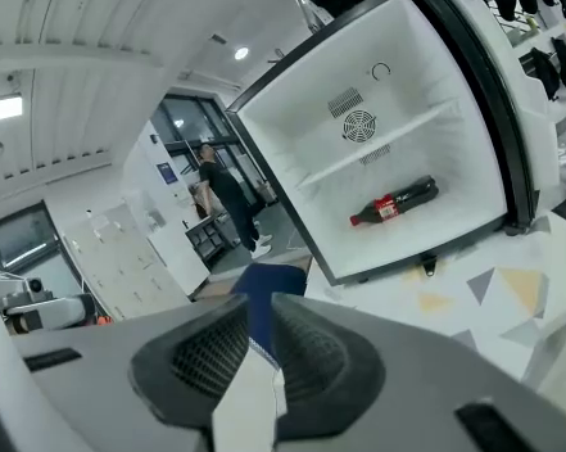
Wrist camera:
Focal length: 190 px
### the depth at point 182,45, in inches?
48.2 inches.

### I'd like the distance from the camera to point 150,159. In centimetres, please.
271.1 centimetres.

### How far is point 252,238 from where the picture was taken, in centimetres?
278.1 centimetres.

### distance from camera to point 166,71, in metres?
1.403 metres.

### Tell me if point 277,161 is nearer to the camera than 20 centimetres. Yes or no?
No.

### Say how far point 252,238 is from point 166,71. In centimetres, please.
235.7 centimetres.

